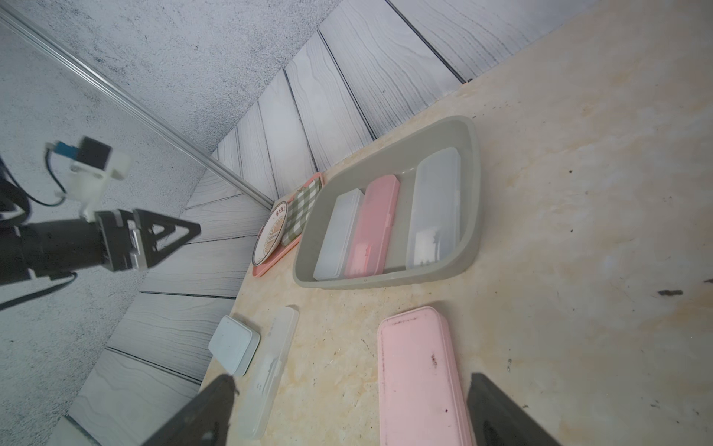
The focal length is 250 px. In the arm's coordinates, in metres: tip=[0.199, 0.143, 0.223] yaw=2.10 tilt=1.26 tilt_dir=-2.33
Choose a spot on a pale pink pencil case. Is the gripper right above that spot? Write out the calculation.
Pale pink pencil case: pixel (422, 404)
Where the gripper would land: (510, 425)
Offset right in the picture ≈ -0.068 m
Offset up in the picture ≈ 0.017 m
Picture right, in the arm's axes = (cos(yaw), sin(yaw)) = (cos(2.10), sin(2.10)) = (-0.505, 0.863)
Picture up, in the arm's axes = (-sin(yaw), cos(yaw)) = (-0.863, -0.505)
Move = offset right × picture right + offset up × picture up = -0.068 × (-0.505, 0.863) + 0.017 × (-0.863, -0.505) = (0.020, -0.067) m
Goal = tip + move = (0.199, 0.143) + (0.020, -0.067) = (0.219, 0.076) m
Distance to move = √(0.020² + (-0.067)²) = 0.070 m
Lined up (within 0.02 m)? 0.070 ≥ 0.02, so no
